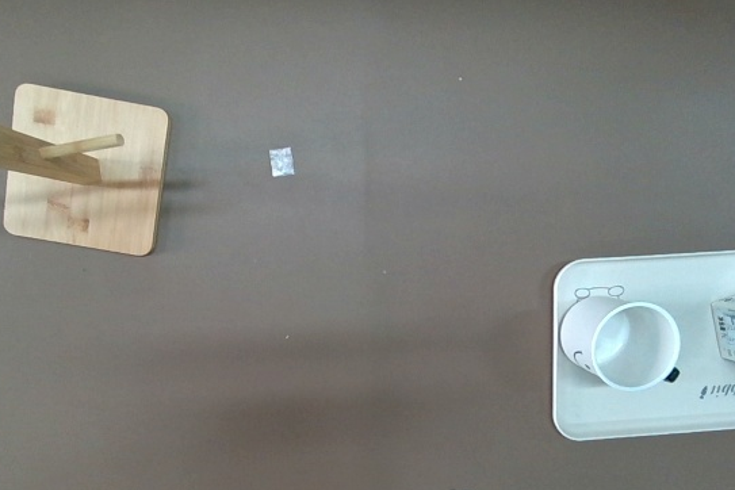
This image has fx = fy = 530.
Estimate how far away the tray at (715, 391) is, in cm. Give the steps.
True span: about 21.9 cm
Edge pixels: (651, 256), (661, 433)
Span in the image = sqrt((661 - 651)^2 + (433 - 256)^2) = 177 px
Distance = focal length * true span / span in the image = 530 * 21.9 / 177 = 65.6 cm
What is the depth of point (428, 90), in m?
0.573
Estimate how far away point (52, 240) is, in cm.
57.2
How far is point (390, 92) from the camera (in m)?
0.572
